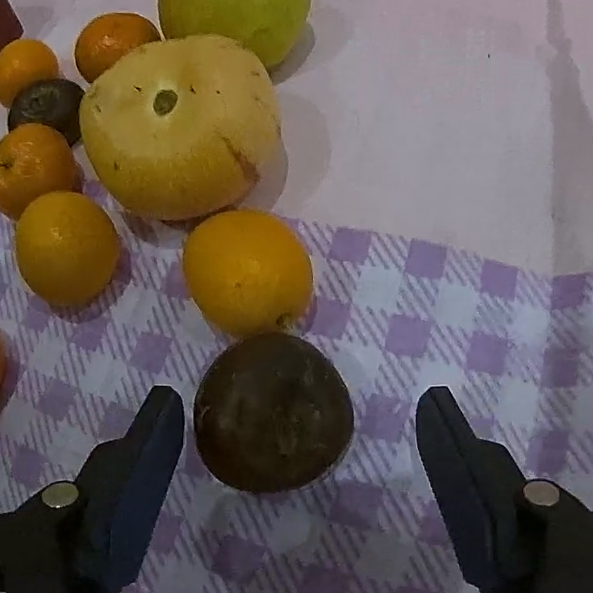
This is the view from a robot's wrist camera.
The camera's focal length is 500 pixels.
**Question:** Along the camera's left-right direction, which way would the dark brown round fruit near <273, 404> have to move to get closer to the pale yellow melon-like fruit near <183, 120>: left or right?
**Answer:** Left.

**Question:** When handing tools across in bottom-to-top image order, which of the dark brown round fruit near <273, 404> or the pale yellow melon-like fruit near <183, 120> passes over last?
**Answer:** The pale yellow melon-like fruit.

**Question:** If the pale yellow melon-like fruit near <183, 120> slid steadily rightward across the picture while the dark brown round fruit near <273, 404> stayed put, would their side-to-side gap shrink at first?
**Answer:** Yes.

